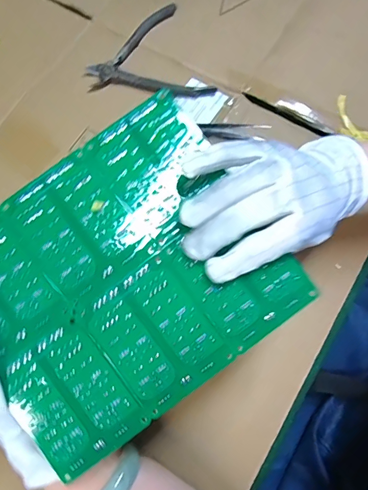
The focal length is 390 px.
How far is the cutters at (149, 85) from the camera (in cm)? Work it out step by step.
Opposite edges: (89, 90), (217, 89)
True size: about 14.9 cm
Size in pixels = sqrt((217 - 89)^2 + (90 - 89)^2) = 128 px
Depth = focal length * true size / size in pixels = 390 * 14.9 / 128 = 45.4 cm
